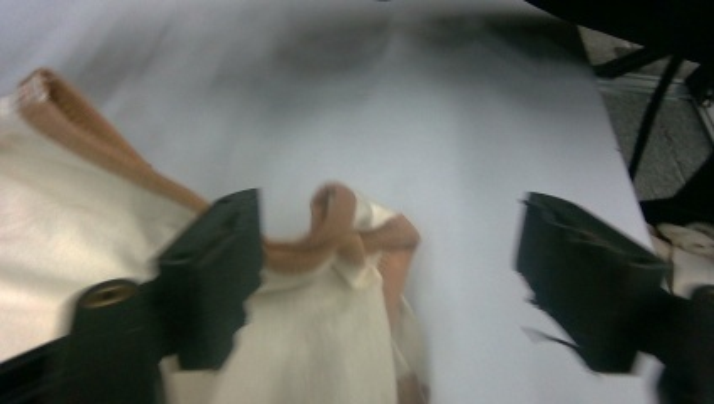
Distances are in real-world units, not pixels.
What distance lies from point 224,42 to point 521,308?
22.2cm

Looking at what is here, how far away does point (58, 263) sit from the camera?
14.2cm

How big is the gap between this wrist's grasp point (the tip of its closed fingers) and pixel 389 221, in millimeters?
55

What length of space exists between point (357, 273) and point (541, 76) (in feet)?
0.56

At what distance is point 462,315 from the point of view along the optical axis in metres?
0.15

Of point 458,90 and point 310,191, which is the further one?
point 458,90

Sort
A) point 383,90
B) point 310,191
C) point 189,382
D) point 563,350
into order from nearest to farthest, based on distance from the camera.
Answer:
point 189,382, point 563,350, point 310,191, point 383,90

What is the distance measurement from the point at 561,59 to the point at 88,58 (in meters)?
0.29

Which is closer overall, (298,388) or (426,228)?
(298,388)

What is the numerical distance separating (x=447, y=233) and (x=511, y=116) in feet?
0.28

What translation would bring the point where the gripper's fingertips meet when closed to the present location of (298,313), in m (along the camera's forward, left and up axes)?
(0.031, 0.033, -0.042)

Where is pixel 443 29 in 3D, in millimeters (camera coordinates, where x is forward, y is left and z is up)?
(241, -57, 114)

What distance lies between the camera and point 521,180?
0.596ft

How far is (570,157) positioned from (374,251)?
11.8 centimetres

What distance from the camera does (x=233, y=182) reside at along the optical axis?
176 mm

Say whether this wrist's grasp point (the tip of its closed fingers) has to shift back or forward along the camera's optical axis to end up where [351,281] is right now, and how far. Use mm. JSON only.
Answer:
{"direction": "forward", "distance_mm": 38}

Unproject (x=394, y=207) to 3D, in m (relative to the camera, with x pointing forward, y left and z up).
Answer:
(0.172, -0.018, -0.003)

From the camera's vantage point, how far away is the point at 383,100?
8.12 inches

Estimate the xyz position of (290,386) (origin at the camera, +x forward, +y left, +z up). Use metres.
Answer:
(0.133, 0.024, -0.067)

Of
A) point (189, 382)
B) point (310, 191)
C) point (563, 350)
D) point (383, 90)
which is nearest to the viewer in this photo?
point (189, 382)

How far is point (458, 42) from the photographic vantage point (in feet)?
0.77

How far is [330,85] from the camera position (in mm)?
211

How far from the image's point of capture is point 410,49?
0.751 feet

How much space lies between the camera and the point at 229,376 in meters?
0.13

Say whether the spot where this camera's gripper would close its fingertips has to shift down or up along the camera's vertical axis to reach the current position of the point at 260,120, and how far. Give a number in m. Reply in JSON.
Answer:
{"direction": "up", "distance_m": 0.046}

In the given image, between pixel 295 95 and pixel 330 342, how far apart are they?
0.14 metres

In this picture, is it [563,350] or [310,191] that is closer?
[563,350]
